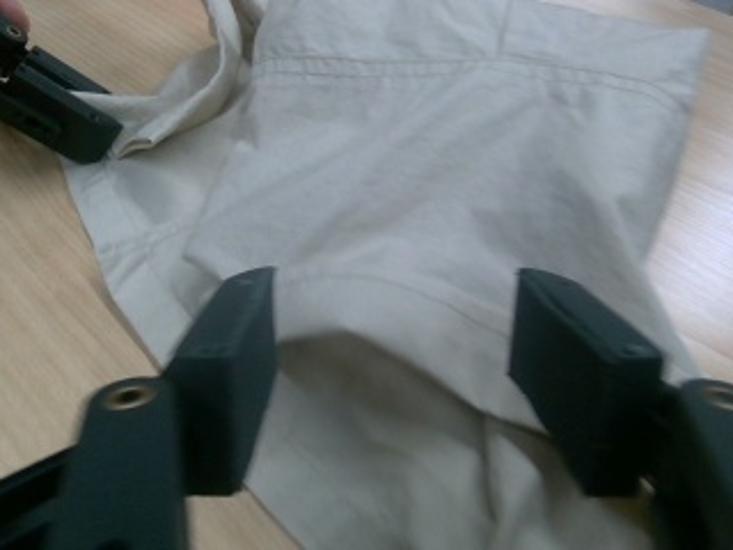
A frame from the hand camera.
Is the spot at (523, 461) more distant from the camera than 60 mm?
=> Yep
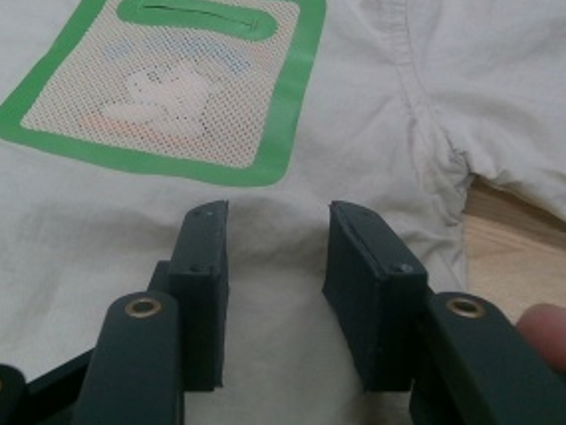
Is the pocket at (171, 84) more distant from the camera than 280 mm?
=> Nope
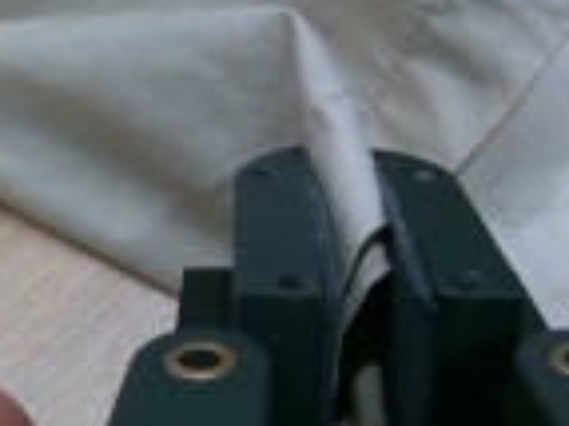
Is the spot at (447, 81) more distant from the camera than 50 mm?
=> Yep
